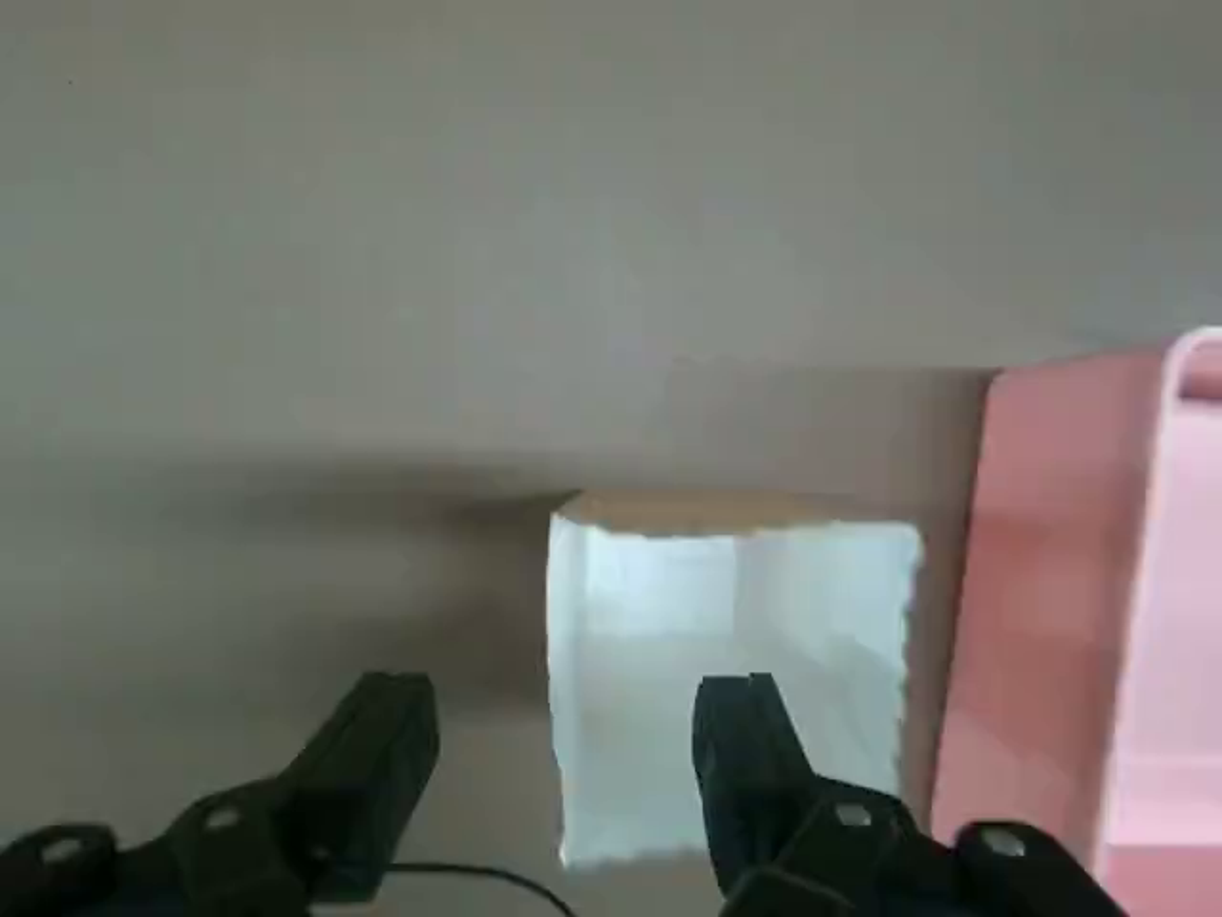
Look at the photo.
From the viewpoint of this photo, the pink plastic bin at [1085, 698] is 0.246 meters away.
